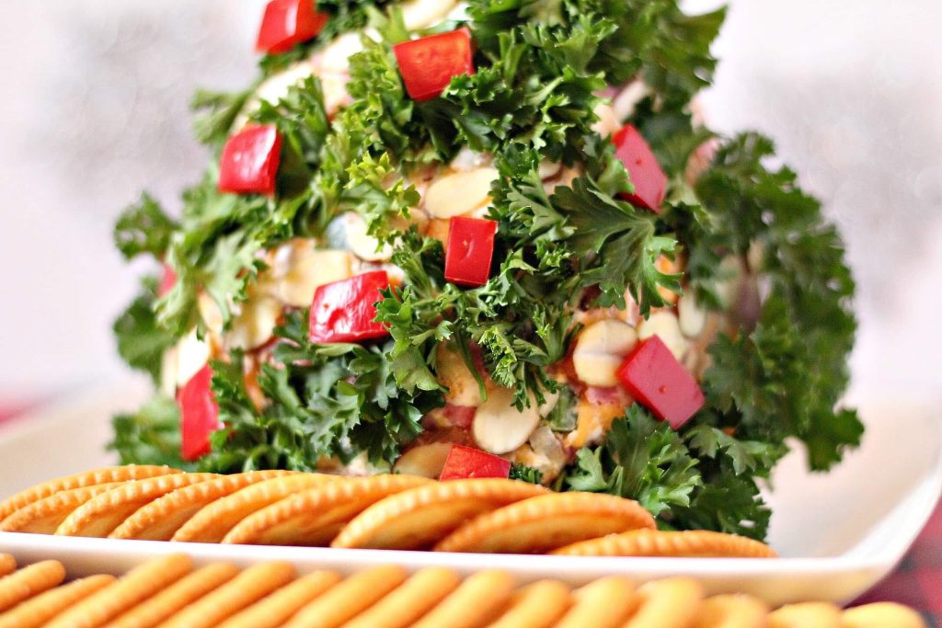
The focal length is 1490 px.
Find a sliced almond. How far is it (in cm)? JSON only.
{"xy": [310, 272], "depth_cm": 31.9}
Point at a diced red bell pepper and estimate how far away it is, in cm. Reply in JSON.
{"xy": [198, 415], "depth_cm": 32.9}
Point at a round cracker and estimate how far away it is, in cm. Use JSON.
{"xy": [671, 545], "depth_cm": 27.6}
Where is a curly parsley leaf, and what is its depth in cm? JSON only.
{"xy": [639, 464], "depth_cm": 30.7}
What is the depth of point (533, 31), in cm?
31.2
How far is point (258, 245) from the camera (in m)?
0.321
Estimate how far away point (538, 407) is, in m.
0.307
